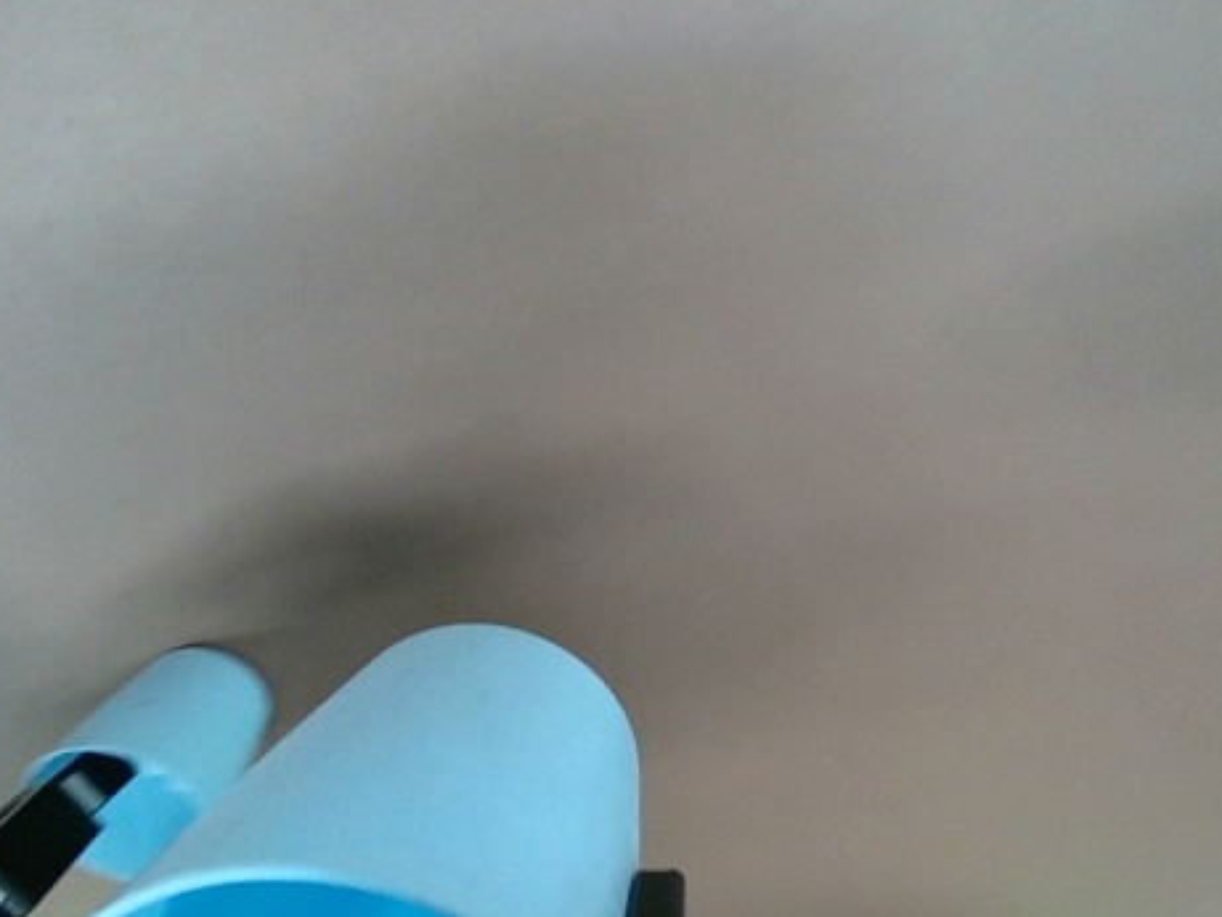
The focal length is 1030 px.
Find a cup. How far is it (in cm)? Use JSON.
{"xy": [398, 820], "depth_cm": 13.2}
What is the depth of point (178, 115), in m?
0.354
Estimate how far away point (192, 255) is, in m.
0.379
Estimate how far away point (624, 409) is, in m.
0.401
